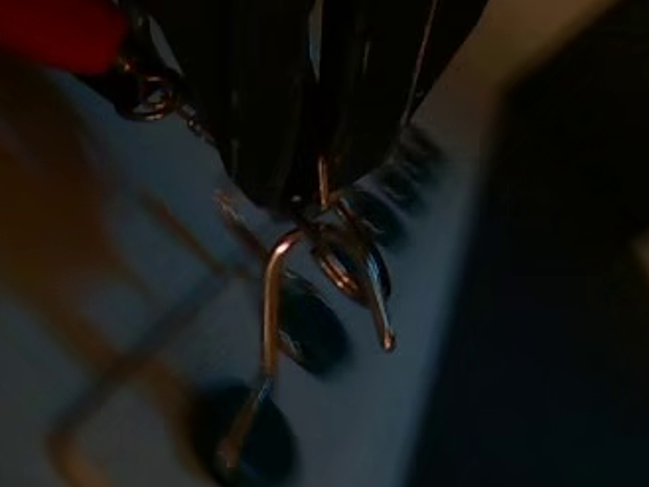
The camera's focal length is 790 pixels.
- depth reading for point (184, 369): 10.9 centimetres
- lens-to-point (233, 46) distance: 7.9 centimetres
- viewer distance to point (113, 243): 10.1 centimetres
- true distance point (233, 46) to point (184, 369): 4.9 centimetres
